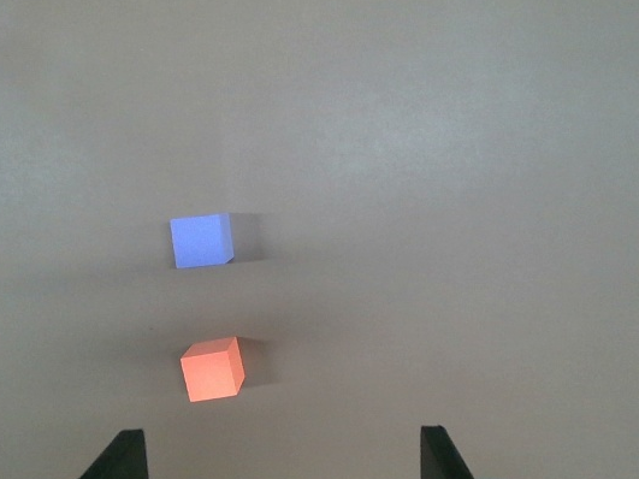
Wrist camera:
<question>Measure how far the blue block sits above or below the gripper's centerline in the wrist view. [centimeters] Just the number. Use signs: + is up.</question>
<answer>4.8</answer>
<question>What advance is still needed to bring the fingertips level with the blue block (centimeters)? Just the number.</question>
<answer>40.7</answer>
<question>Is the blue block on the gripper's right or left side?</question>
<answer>left</answer>
